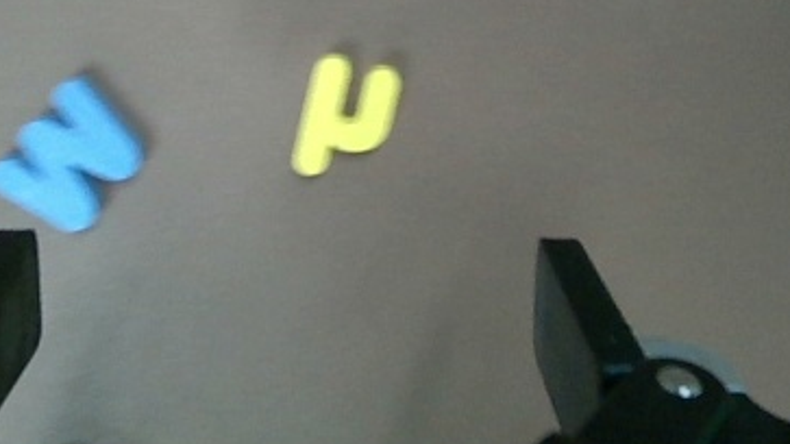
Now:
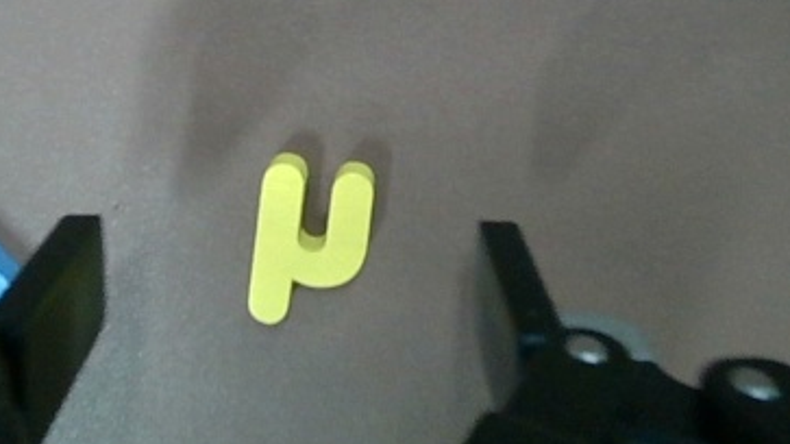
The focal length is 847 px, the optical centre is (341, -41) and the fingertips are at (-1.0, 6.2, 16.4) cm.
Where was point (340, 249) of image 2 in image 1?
[369, 125]
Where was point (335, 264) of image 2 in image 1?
[364, 136]
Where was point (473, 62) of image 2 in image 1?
[480, 0]
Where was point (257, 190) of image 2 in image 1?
[306, 79]
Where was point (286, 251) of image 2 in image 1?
[325, 124]
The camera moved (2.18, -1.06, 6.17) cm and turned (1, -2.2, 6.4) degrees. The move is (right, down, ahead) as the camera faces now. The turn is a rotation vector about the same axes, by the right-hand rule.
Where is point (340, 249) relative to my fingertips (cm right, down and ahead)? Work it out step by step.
Match in image 1: (369, 125)
Lens distortion: small
Corrected for the turn = (369, 125) rotated by (-1, 2.2, -6.4) degrees = (421, 135)
Shift in y = 135 - 249 = -114 px
Pixels from centre = 135 - (-41) = 176 px
Depth = (focal length × move down - pixels from centre × move ahead) / shift = (847 × (-1.06) - 176 × 6.17) / (-114) = (-897.82 - 1085.92) / (-114) = -1983.74 / (-114) = 17.4 cm
Right of the camera = (x - centre x) × depth / focal length = (340 - 341) × 17.4 / 847 = 0.0 cm
Down from the camera = (y - centre y) × depth / focal length = (249 - (-41)) × 17.4 / 847 = 6.0 cm
Offset = (right, down, depth) - fingertips = (0.0, 6.0, 17.4) - (-1.0, 6.2, 16.4) = (1.0, -0.2, 1.0) cm
Between the fingers? maybe
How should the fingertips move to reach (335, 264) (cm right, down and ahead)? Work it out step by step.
Match in image 1: (364, 136)
Lens distortion: small
Corrected for the turn = (364, 136) rotated by (-1, 2.2, -6.4) degrees = (417, 146)
Shift in y = 146 - 264 = -118 px
Pixels from centre = 146 - (-41) = 187 px
Depth = (focal length × move down - pixels from centre × move ahead) / shift = (847 × (-1.06) - 187 × 6.17) / (-118) = (-897.82 - 1153.79) / (-118) = -2051.61 / (-118) = 17.4 cm
Right of the camera = (x - centre x) × depth / focal length = (335 - 341) × 17.4 / 847 = -0.1 cm
Down from the camera = (y - centre y) × depth / focal length = (264 - (-41)) × 17.4 / 847 = 6.3 cm
Offset = (right, down, depth) - fingertips = (-0.1, 6.3, 17.4) - (-1.0, 6.2, 16.4) = (0.9, 0.1, 1.0) cm
Between the fingers? maybe
